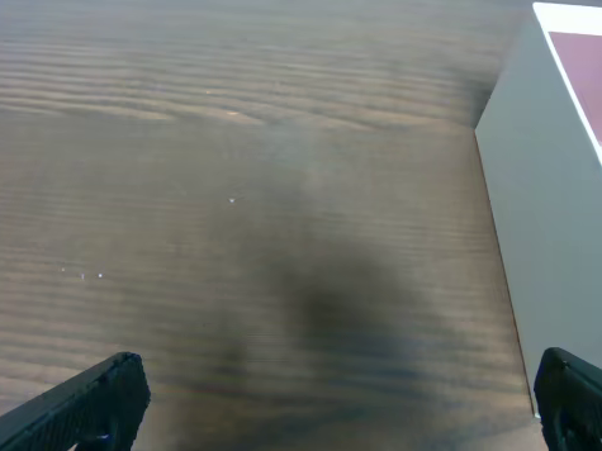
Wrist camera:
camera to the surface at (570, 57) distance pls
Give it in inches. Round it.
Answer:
Approximately 9 in.
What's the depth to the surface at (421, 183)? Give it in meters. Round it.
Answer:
0.26 m.
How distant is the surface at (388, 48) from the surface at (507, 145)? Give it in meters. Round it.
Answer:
Looks like 0.16 m.
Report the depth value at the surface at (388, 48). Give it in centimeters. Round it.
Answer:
I'd say 34 cm.
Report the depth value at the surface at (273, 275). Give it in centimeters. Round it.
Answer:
The camera is 22 cm from the surface at (273, 275).
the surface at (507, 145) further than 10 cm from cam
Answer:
yes
